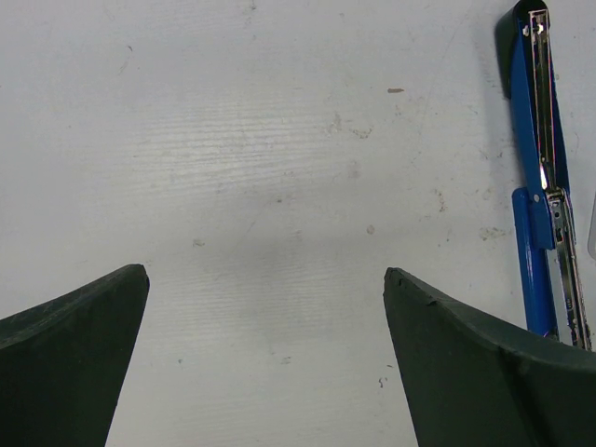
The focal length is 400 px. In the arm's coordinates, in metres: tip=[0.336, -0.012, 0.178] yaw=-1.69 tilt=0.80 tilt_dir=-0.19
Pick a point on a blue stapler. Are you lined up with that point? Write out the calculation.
Blue stapler: pixel (542, 202)
Spot straight below the gripper: (258, 230)
Offset right in the picture ~ 0.215 m
Offset up in the picture ~ 0.025 m
Picture right, in the arm's axes = (cos(yaw), sin(yaw)) = (cos(-1.69), sin(-1.69)) = (-0.119, -0.993)
Picture up, in the arm's axes = (-sin(yaw), cos(yaw)) = (0.993, -0.119)
Move = offset right * picture right + offset up * picture up = 0.215 * (-0.119, -0.993) + 0.025 * (0.993, -0.119) = (-0.001, -0.216) m
New position = tip + move = (0.336, -0.012) + (-0.001, -0.216) = (0.335, -0.228) m
Distance to move = sqrt((-0.001)**2 + (-0.216)**2) = 0.216 m
Lined up (within 0.02 m)? 0.216 >= 0.02, so no
